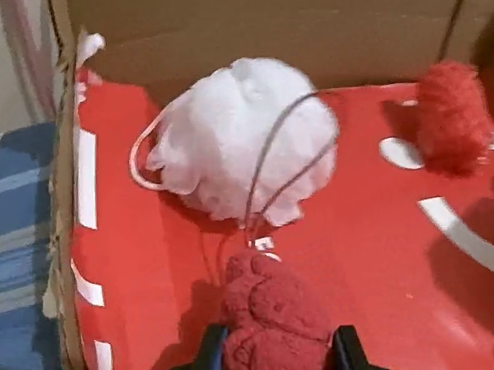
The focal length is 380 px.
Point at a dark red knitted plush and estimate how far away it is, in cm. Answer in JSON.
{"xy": [277, 348], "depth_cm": 10.4}
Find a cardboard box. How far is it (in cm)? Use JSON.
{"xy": [371, 3], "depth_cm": 22.4}
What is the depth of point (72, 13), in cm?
16.1
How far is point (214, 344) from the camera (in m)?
0.105
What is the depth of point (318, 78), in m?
0.269
